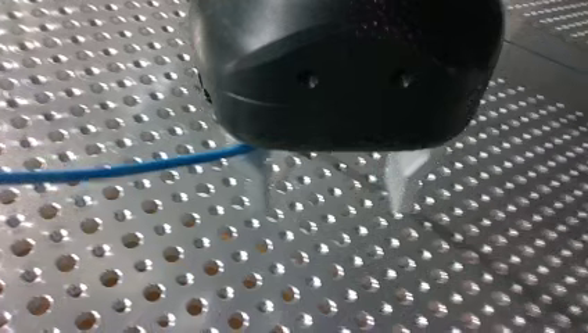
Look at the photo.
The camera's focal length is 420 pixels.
Input: Which is at less depth: the point at column 97, row 225 or the point at column 444, row 158?
Output: point at column 97, row 225
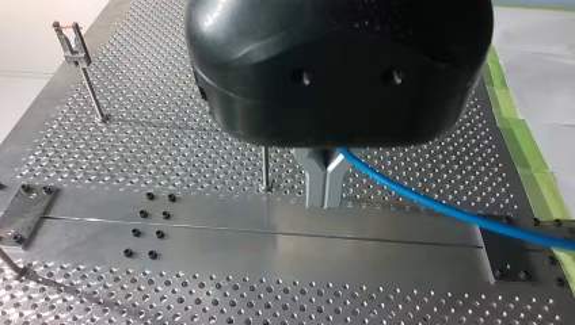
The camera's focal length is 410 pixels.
Input: Which is at less depth: the point at column 437, row 167 or the point at column 494, row 46?
Output: point at column 437, row 167
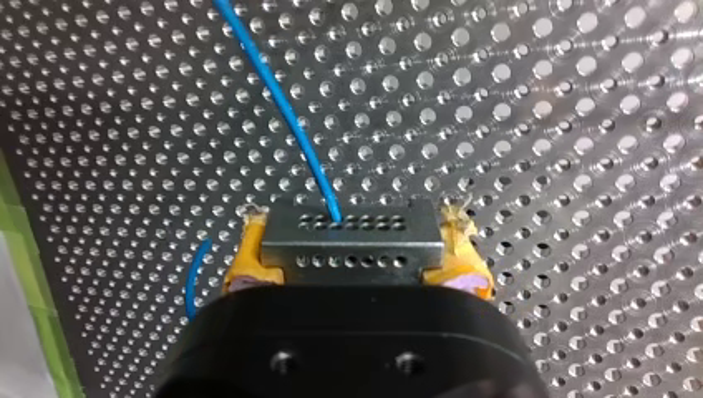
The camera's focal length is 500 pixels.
Input: Which is at less depth: the point at column 692, row 82 or the point at column 251, row 158?
Output: point at column 692, row 82
